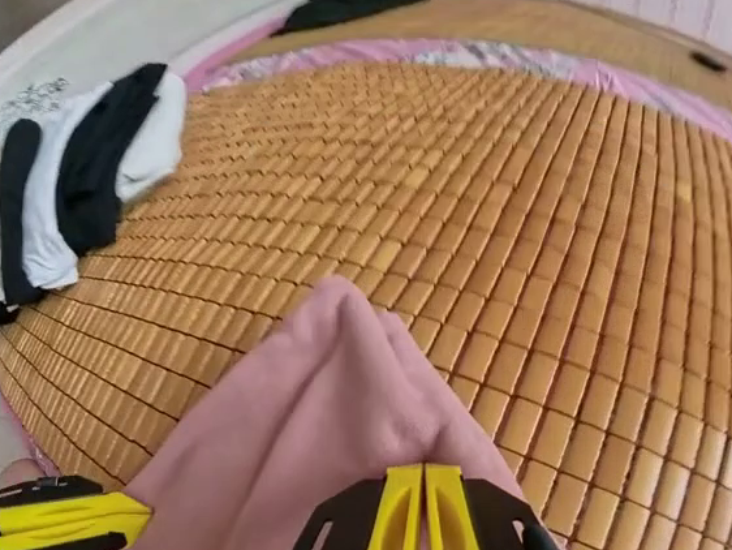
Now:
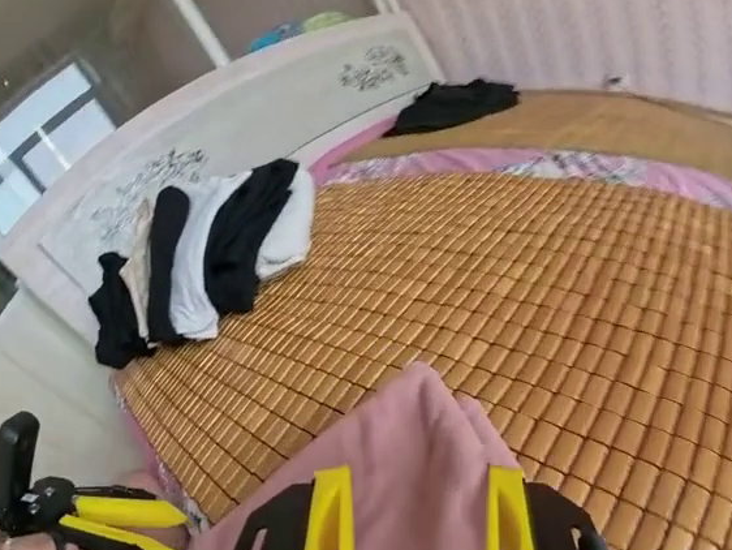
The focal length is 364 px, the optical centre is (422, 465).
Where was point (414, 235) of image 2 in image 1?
[304, 128]
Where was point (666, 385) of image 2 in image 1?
[616, 288]
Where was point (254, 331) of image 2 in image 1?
[117, 265]
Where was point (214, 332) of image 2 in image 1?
[74, 277]
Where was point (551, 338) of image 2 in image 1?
[477, 234]
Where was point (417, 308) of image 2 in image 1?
[310, 208]
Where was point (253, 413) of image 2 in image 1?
[123, 366]
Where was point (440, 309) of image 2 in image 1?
[339, 207]
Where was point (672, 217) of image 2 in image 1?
[609, 112]
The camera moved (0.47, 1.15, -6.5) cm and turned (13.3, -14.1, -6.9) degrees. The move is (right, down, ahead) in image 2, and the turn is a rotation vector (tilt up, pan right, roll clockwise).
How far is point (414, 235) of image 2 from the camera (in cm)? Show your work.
Same point in image 1: (304, 128)
Lens distortion: too large to triangulate
Estimated depth: about 56.4 cm
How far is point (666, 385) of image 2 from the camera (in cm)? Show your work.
Same point in image 1: (616, 288)
Lens distortion: too large to triangulate
Estimated depth: about 30.7 cm
